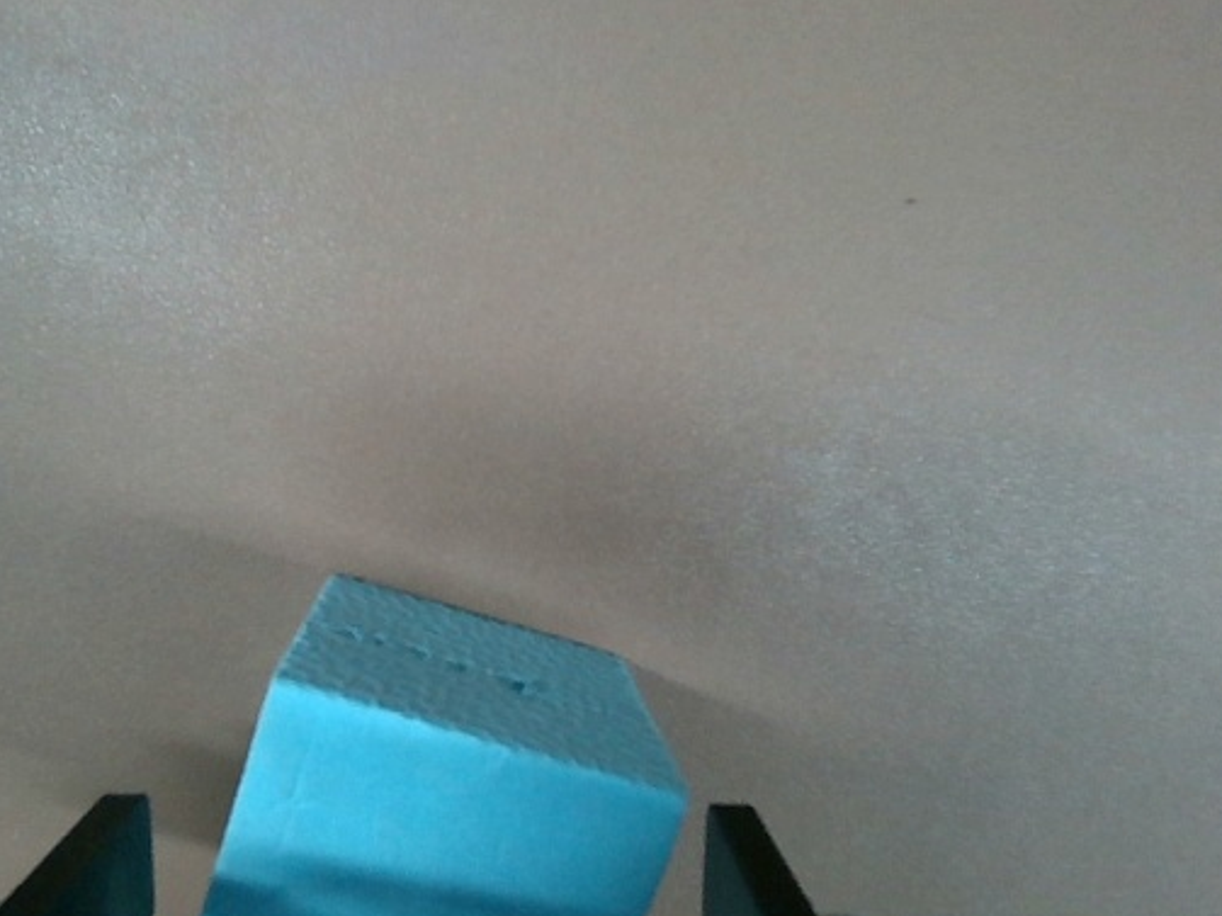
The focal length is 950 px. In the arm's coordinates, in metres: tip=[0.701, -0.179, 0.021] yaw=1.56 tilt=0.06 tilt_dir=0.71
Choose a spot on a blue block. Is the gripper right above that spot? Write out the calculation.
Blue block: pixel (462, 803)
Spot straight below the gripper: (429, 852)
Error right in the picture ≈ 0.006 m
Error up in the picture ≈ 0.026 m
Picture right, in the arm's axes = (cos(yaw), sin(yaw)) = (cos(1.56), sin(1.56)) = (0.011, 1.000)
Picture up, in the arm's axes = (-sin(yaw), cos(yaw)) = (-1.000, 0.011)
Move = error right × picture right + error up × picture up = 0.006 × (0.011, 1.000) + 0.026 × (-1.000, 0.011) = (-0.026, 0.006) m
New position = tip + move = (0.701, -0.179) + (-0.026, 0.006) = (0.675, -0.173) m
Distance to move = √((-0.026)² + 0.006²) = 0.027 m
Lined up (within 0.02 m)? 0.027 ≥ 0.02, so no
